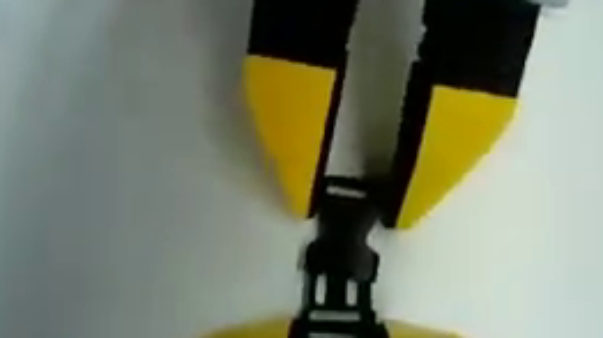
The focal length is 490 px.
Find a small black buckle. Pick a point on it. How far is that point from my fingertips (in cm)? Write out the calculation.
Where the fingertips would meet: at (383, 311), depth ≈ 12.8 cm
Small black buckle: at (339, 265), depth ≈ 12.1 cm
Forward = object depth − fingertip depth = 12.1 − 12.8 = -0.7 cm
Right of the fingertips ≈ -1.2 cm
Down from the fingertips ≈ -1.6 cm
Total distance = √(forward² + right² + down²) = √((-0.7)² + (-1.2)² + (-1.6)²) = 2.1 cm
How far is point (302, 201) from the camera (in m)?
0.117
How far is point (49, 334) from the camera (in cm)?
11.6
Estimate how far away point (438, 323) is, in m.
0.125
